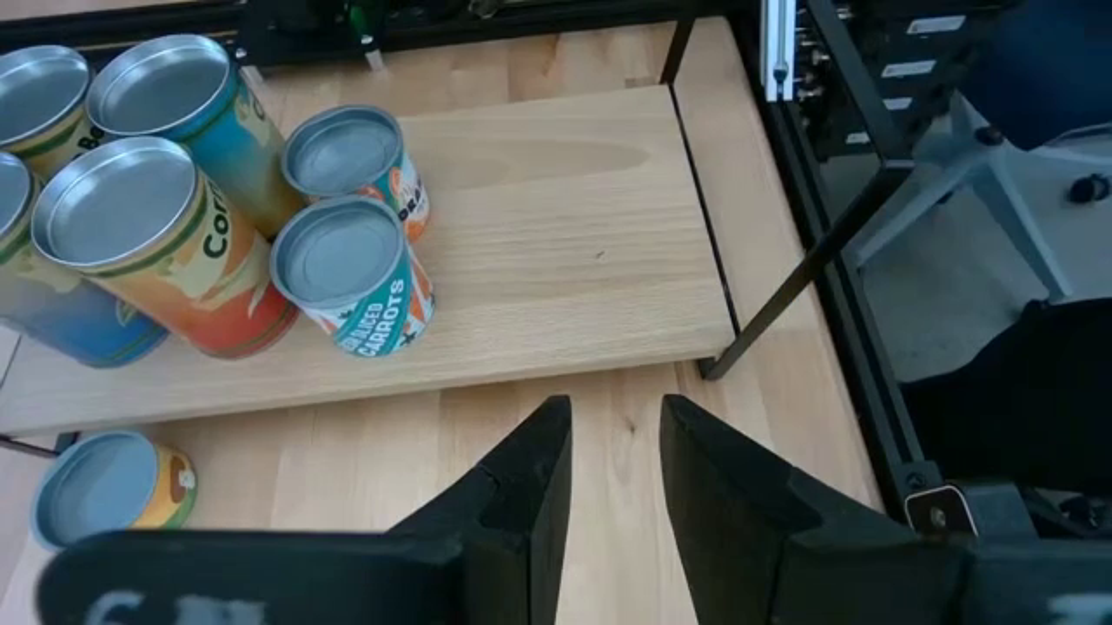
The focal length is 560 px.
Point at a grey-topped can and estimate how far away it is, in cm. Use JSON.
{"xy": [344, 157], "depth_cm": 30.1}
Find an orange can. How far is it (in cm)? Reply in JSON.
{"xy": [136, 223], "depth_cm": 23.2}
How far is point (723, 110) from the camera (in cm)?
43.2
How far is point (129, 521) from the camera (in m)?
0.287
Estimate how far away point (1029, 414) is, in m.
0.558
